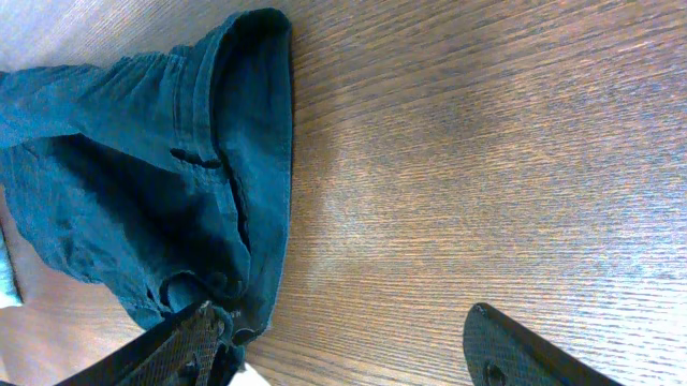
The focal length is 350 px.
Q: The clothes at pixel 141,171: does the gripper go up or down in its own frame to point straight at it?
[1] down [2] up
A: [1] down
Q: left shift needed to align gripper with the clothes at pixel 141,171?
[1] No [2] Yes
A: [2] Yes
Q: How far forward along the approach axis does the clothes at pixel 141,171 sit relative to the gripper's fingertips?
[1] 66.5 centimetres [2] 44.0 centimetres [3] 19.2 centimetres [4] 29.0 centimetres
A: [3] 19.2 centimetres
